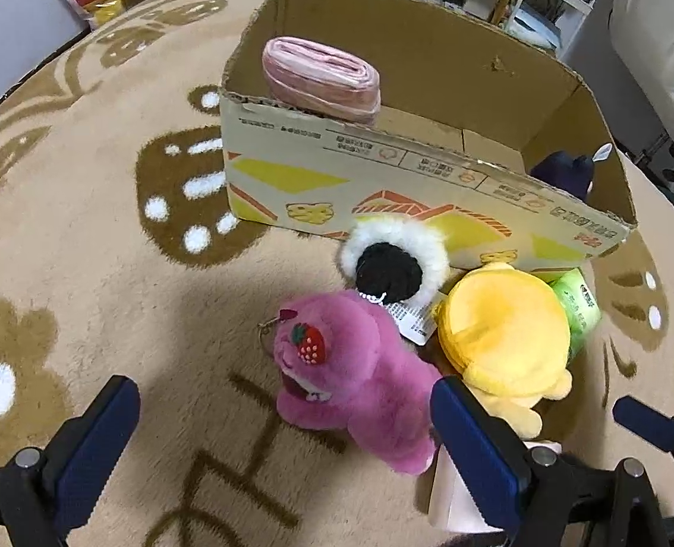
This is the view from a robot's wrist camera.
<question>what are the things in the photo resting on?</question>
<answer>a fuzzy tan blanket or rug with brown designs</answer>
<question>depth of the tan rug at pixel (24, 304)</question>
<answer>17.1 cm</answer>
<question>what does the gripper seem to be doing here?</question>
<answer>picking up plush toys, maybe to put them in the box</answer>
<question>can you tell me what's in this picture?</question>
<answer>a robot gripper is over a pink plush toy, with a yellow plush, a black-and-white fuzzy toy and an open cardboard box nearby on a soft tan surface.</answer>
